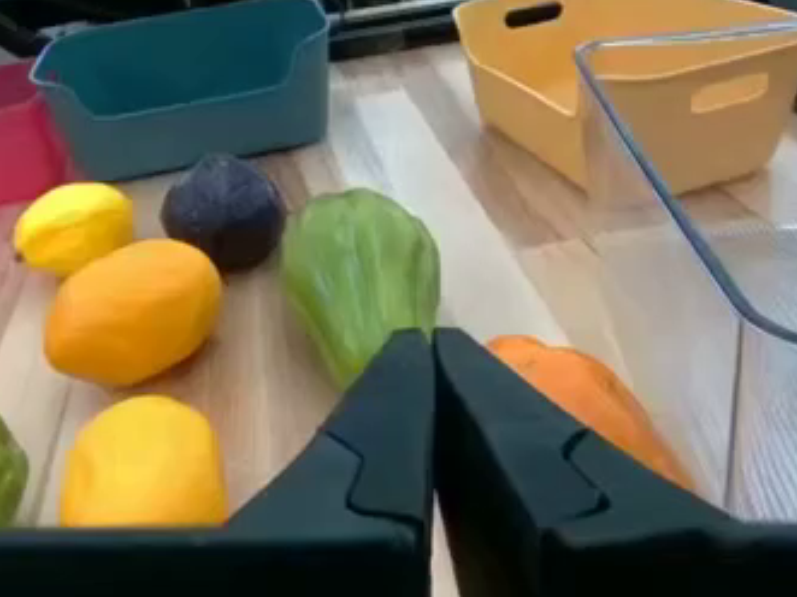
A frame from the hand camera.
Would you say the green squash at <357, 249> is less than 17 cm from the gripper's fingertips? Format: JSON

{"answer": false}

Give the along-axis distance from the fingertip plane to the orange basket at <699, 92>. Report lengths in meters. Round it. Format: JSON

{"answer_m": 0.29}

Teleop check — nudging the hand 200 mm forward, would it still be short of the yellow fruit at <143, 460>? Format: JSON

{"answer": false}

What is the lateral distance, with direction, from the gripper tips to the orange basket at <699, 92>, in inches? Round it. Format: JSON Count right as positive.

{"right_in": 6}

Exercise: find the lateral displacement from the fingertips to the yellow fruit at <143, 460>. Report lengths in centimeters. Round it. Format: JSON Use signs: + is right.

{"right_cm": -8}

